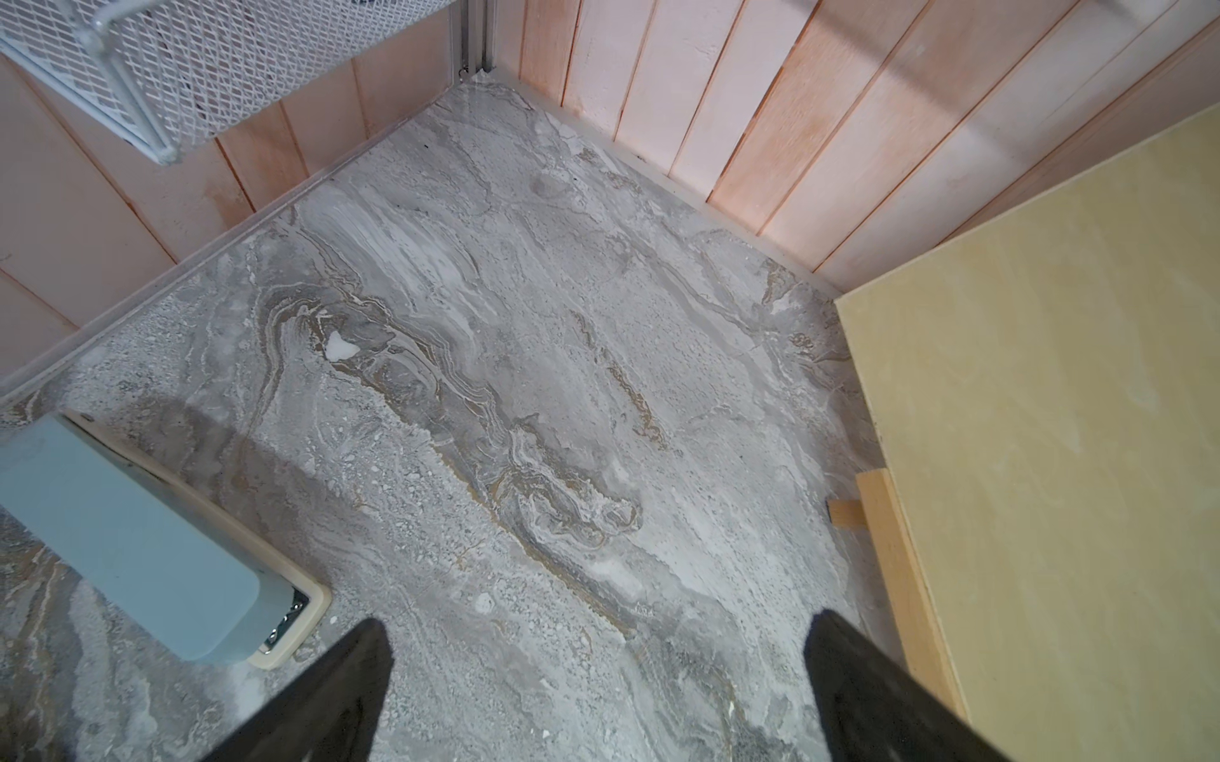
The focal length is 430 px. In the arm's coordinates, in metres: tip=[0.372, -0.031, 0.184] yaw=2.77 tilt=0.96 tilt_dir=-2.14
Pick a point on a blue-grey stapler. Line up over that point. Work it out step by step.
Blue-grey stapler: pixel (132, 528)
Where the gripper would land: (521, 624)
Error right in the picture ≈ -0.165 m
Error up in the picture ≈ 0.035 m
Picture right, in the arm's axes = (cos(yaw), sin(yaw)) = (cos(2.77), sin(2.77)) = (-0.932, 0.363)
Picture up, in the arm's axes = (-sin(yaw), cos(yaw)) = (-0.363, -0.932)
Move = error right × picture right + error up × picture up = -0.165 × (-0.932, 0.363) + 0.035 × (-0.363, -0.932) = (0.141, -0.093) m
Target = tip + move = (0.372, -0.031) + (0.141, -0.093) = (0.513, -0.124) m
Distance to move = √(0.141² + (-0.093)²) = 0.169 m
Lined up already (within 0.02 m)? 0.169 ≥ 0.02, so no
